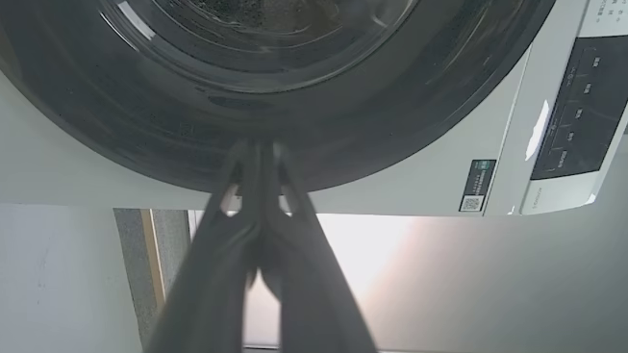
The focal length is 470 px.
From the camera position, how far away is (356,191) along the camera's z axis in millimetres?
501

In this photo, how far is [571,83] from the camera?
1.540 ft

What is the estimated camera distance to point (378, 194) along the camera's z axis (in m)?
0.51

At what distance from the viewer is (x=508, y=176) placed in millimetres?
518

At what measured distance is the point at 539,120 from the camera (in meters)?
0.49

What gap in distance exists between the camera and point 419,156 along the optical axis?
49.3 cm

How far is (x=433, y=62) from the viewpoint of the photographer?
43.8cm

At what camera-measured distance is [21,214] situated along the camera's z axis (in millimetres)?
894
